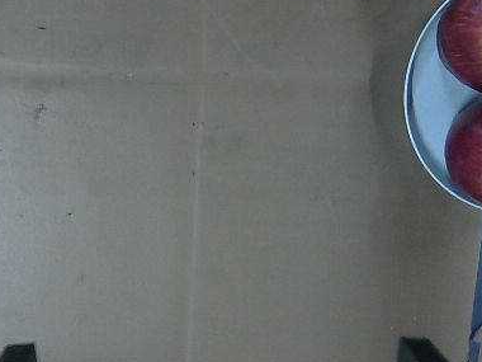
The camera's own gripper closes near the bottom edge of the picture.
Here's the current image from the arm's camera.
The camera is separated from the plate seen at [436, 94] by 43.4 centimeters.
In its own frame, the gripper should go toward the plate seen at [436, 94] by 18.2 centimeters to the right and 6.5 centimeters up.
